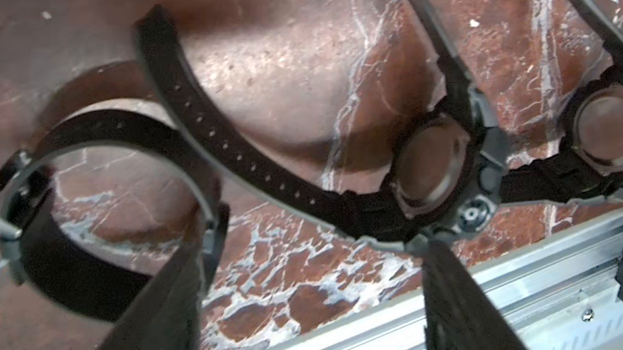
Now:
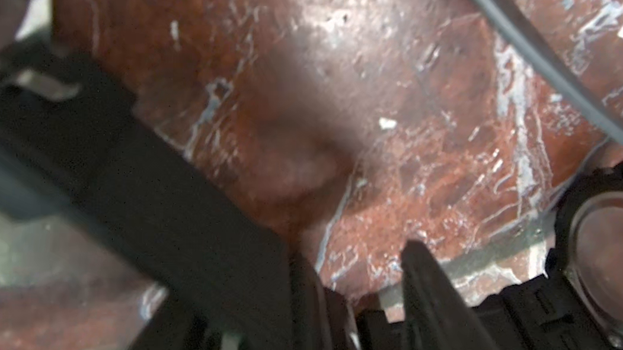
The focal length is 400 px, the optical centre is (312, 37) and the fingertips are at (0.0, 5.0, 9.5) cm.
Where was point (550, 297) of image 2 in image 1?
[563, 162]
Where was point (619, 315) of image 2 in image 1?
[605, 158]
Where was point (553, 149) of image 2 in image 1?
[563, 64]
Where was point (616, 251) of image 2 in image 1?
[603, 124]
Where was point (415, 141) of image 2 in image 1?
[487, 39]
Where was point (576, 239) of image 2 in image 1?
[578, 125]
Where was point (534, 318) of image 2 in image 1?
[554, 173]
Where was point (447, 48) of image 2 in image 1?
out of view
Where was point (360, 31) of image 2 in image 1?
out of view
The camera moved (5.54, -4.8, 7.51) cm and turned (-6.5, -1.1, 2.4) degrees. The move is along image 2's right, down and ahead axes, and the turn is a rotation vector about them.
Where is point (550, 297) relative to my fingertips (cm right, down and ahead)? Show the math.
Match in image 1: (563, 162)
Lens distortion: small
Corrected for the turn = (563, 162) rotated by (6.5, 1.1, -2.4) degrees = (571, 104)
Disparity in y = 104 - 297 = -193 px
Pixels from centre = 104 - 37 = 67 px
Depth = (focal length * move down - pixels from centre * move ahead) / disparity = (400 * (-4.8) - 67 * 7.51) / (-193) = (-1920 - 503.17) / (-193) = -2423.17 / (-193) = 12.6 cm
Right of the camera: about 7.5 cm
Down from the camera: about 7.7 cm
From the fingertips = (right, down, depth) - fingertips = (7.5, 7.7, 12.6) - (0.0, 5.0, 9.5) = (7.5, 2.7, 3.1) cm
Would closing now pinch that exact spot? no
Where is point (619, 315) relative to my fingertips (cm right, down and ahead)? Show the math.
Match in image 1: (605, 158)
Lens distortion: small
Corrected for the turn = (605, 158) rotated by (6.5, 1.1, -2.4) degrees = (613, 99)
Disparity in y = 99 - 315 = -216 px
Pixels from centre = 99 - 37 = 62 px
Depth = (focal length * move down - pixels from centre * move ahead) / disparity = (400 * (-4.8) - 62 * 7.51) / (-216) = (-1920 - 465.62) / (-216) = -2385.62 / (-216) = 11.0 cm
Right of the camera: about 8.4 cm
Down from the camera: about 7.2 cm
From the fingertips = (right, down, depth) - fingertips = (8.4, 7.2, 11.0) - (0.0, 5.0, 9.5) = (8.4, 2.2, 1.5) cm
Would closing now pinch that exact spot? no
